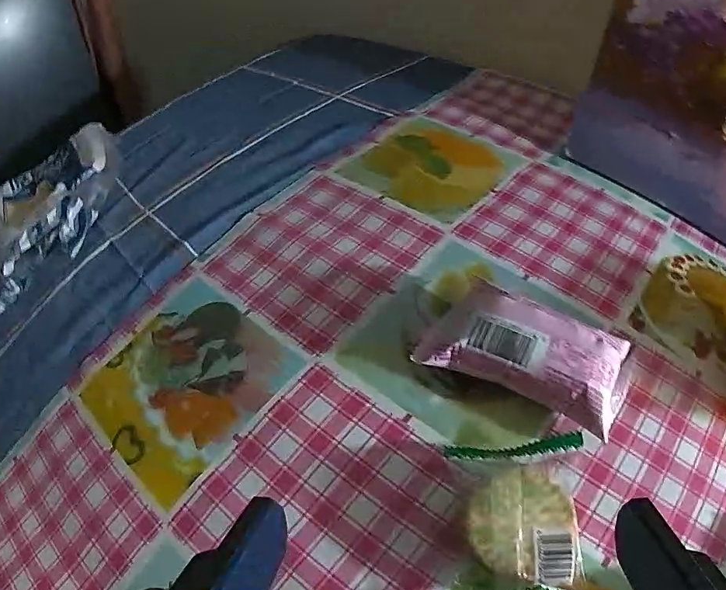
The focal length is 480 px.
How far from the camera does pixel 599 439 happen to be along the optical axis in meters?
0.213

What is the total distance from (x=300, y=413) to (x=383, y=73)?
408 millimetres

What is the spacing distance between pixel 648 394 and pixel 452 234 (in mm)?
164

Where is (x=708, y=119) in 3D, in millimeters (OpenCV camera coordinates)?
(242, -144, 268)

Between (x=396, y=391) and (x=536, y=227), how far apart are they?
0.158m

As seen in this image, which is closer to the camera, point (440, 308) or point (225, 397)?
point (225, 397)

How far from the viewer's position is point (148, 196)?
15.65 inches

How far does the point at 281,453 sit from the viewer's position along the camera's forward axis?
230 millimetres

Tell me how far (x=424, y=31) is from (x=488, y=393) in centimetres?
47.2

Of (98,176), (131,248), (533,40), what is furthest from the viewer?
(533,40)

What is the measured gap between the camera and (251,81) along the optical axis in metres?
0.531

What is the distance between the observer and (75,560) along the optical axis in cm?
19.9

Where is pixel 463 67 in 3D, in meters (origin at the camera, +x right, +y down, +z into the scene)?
(0.103, -0.267, 0.498)

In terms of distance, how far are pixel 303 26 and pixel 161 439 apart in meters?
0.636

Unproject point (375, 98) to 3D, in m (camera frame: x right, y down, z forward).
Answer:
(0.006, -0.202, 0.460)

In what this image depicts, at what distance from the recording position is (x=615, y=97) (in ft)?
1.035

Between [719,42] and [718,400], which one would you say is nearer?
[718,400]

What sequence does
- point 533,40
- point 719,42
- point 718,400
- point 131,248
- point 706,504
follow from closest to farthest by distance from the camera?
point 706,504 → point 718,400 → point 719,42 → point 131,248 → point 533,40

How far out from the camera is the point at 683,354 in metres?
0.237

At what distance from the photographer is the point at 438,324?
0.803ft

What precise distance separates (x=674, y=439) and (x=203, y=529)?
0.825ft

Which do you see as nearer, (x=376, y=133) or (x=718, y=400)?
(x=718, y=400)

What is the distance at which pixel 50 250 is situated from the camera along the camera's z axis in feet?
1.224
